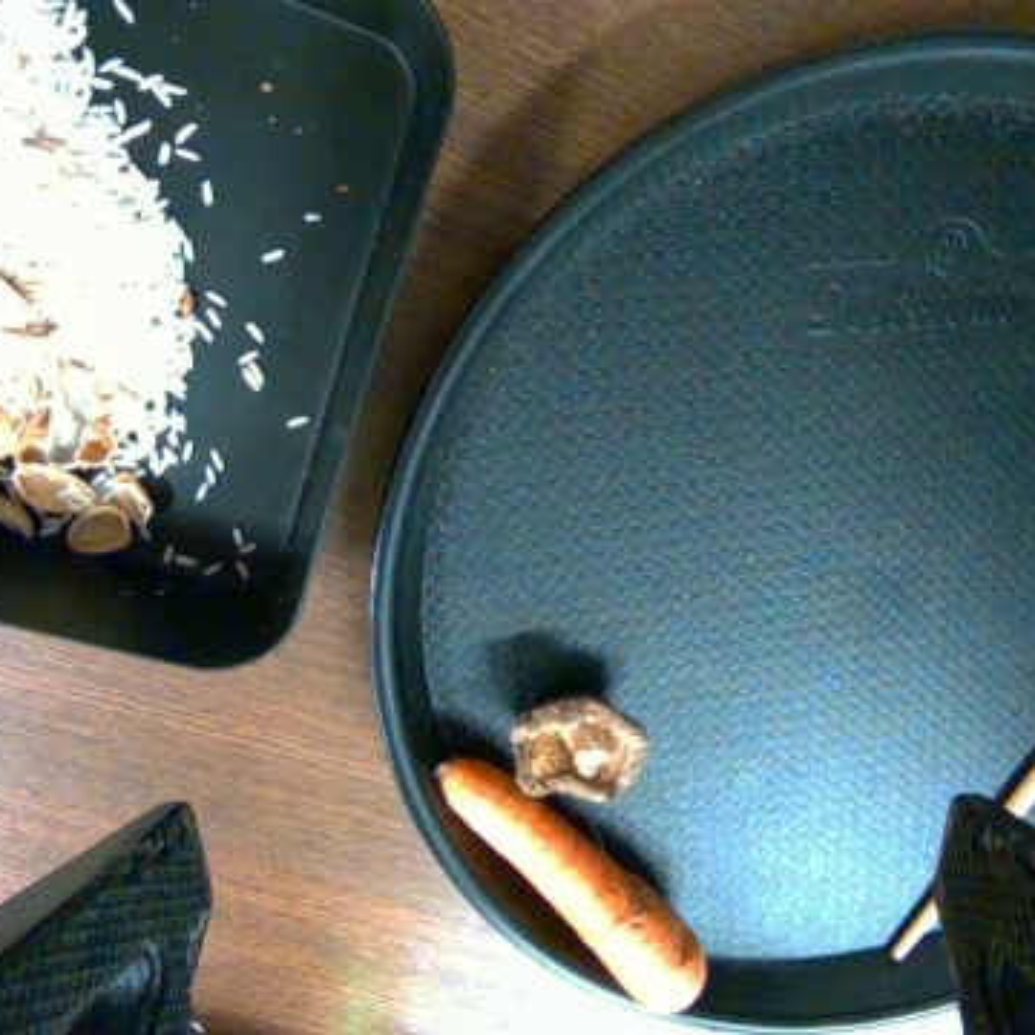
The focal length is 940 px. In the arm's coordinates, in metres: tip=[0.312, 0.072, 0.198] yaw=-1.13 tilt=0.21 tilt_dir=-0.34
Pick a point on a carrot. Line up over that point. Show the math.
Carrot: at (619, 915)
Spot straight below the gripper: (477, 430)
Error right in the picture ≈ 0.045 m
Error up in the picture ≈ -0.170 m
Picture right, in the arm's axes = (cos(yaw), sin(yaw)) = (cos(-1.13), sin(-1.13)) = (0.427, -0.904)
Picture up, in the arm's axes = (-sin(yaw), cos(yaw)) = (0.904, 0.427)
Move = error right × picture right + error up × picture up = 0.045 × (0.427, -0.904) + (-0.170) × (0.904, 0.427) = (-0.134, -0.113) m
New position = tip + move = (0.312, 0.072) + (-0.134, -0.113) = (0.178, -0.041) m
Distance to move = √((-0.134)² + (-0.113)²) = 0.175 m
Lined up to begin with (within 0.02 m)? 0.175 ≥ 0.02, so no
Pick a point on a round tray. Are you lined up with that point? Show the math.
Round tray: at (881, 378)
Spot straight below the gripper: (477, 430)
Error right in the picture ≈ 0.133 m
Error up in the picture ≈ 0.014 m
Picture right, in the arm's axes = (cos(yaw), sin(yaw)) = (cos(-1.13), sin(-1.13)) = (0.427, -0.904)
Picture up, in the arm's axes = (-sin(yaw), cos(yaw)) = (0.904, 0.427)
Move = error right × picture right + error up × picture up = 0.133 × (0.427, -0.904) + 0.014 × (0.904, 0.427) = (0.069, -0.114) m
New position = tip + move = (0.312, 0.072) + (0.069, -0.114) = (0.381, -0.042) m
Distance to move = √(0.069² + (-0.114)²) = 0.133 m
Lined up (within 0.02 m)? 0.133 ≥ 0.02, so no
